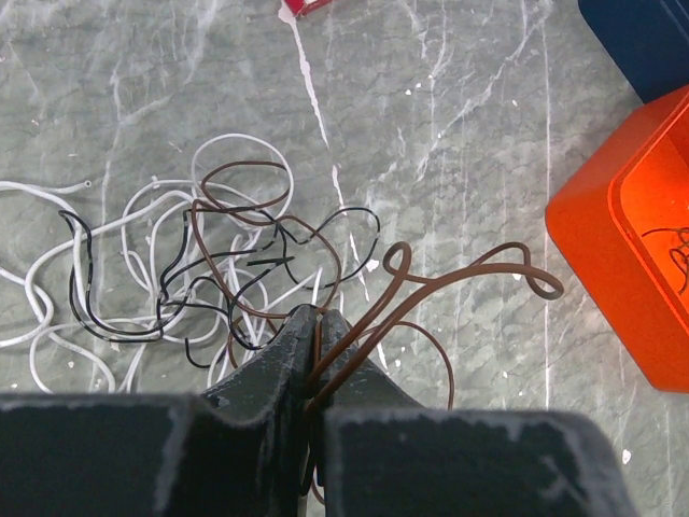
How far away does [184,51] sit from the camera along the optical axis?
0.25 metres

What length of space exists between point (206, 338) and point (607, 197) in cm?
25.7

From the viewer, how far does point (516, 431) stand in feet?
0.11

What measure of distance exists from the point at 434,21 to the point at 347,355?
0.30 meters

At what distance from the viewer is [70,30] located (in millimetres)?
232

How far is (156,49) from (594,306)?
13.43 inches

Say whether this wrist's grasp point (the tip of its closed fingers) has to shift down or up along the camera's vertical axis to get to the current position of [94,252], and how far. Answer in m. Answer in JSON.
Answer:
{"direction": "up", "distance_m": 0.021}

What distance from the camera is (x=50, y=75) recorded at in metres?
0.23

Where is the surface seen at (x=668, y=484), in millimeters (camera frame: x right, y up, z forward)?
(247, -172, 351)

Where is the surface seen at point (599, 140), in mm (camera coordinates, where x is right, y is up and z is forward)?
(209, 97, 382)

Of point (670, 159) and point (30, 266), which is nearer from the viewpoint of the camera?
point (30, 266)

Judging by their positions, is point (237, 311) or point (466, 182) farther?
point (466, 182)

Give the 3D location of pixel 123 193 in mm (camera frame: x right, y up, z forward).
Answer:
(-111, 33, 231)

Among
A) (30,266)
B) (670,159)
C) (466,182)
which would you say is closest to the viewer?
(30,266)

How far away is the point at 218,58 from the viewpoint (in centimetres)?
26.1

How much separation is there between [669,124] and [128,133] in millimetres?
349

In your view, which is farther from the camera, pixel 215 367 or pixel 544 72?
pixel 544 72

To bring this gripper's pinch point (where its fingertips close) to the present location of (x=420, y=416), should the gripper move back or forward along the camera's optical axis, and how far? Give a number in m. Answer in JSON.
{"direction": "back", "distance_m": 0.116}

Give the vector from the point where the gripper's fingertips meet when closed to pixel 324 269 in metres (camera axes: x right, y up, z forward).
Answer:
(-0.004, 0.012, 0.118)

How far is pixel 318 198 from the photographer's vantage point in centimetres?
27.2

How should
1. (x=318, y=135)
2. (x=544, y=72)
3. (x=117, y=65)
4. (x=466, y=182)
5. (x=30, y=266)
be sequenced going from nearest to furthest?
1. (x=30, y=266)
2. (x=117, y=65)
3. (x=318, y=135)
4. (x=466, y=182)
5. (x=544, y=72)

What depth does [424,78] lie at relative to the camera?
31.9cm

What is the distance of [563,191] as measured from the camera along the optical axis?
1.124 ft

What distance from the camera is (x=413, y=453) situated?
0.03 meters

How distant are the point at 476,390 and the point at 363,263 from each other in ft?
0.36

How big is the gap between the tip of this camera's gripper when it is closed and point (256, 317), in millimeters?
107

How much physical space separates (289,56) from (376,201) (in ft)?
0.33
